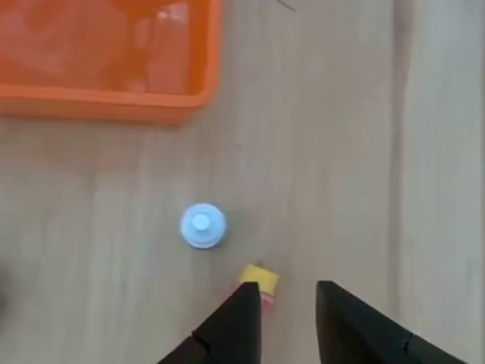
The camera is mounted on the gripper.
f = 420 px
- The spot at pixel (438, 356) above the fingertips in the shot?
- No.
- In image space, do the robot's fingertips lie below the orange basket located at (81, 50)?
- Yes.
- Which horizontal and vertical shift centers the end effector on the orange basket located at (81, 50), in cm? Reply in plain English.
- Shift 8.8 cm to the left and 6.4 cm up.
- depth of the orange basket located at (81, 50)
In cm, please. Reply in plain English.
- The orange basket located at (81, 50) sits about 19.7 cm away.
